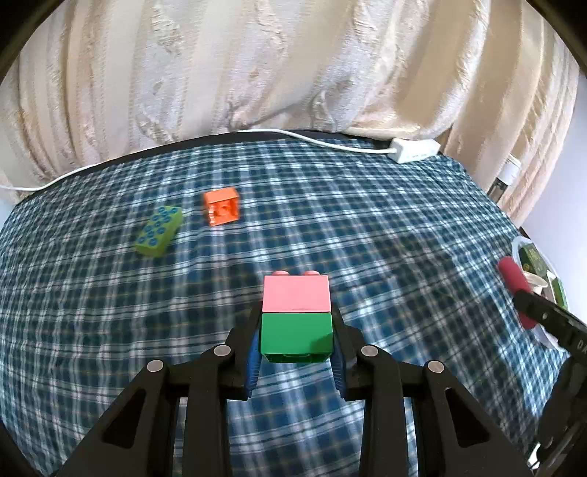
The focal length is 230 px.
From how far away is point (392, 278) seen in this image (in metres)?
0.205

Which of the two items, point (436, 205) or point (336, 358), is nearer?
point (336, 358)

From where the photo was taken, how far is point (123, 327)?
140 mm

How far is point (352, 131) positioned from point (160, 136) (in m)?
0.376

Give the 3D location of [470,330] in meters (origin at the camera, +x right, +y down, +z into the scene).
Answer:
(0.184, 0.085, 0.171)

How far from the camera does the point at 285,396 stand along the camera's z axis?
0.427ft

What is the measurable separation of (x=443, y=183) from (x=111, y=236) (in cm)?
54.9

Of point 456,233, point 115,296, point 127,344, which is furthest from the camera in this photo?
point 456,233

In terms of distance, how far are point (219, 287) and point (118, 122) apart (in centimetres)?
37.3

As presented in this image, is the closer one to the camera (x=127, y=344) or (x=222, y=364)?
(x=222, y=364)

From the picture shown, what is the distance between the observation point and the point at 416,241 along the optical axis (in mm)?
244

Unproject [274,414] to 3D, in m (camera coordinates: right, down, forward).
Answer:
(-0.013, 0.110, 0.121)

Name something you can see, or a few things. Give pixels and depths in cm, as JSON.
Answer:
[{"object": "checked cloth", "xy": [366, 228], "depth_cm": 24.9}, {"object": "lime studded brick", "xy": [158, 235], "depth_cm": 19.1}, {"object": "pink block", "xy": [297, 293], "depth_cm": 10.3}, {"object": "green block", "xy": [297, 337], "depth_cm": 9.1}, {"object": "orange cube", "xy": [222, 206], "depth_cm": 21.5}]

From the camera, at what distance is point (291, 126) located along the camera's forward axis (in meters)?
0.396

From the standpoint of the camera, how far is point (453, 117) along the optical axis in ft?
1.031

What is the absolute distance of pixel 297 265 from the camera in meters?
0.205

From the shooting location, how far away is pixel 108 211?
0.223 metres

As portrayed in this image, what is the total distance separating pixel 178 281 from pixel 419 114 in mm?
488
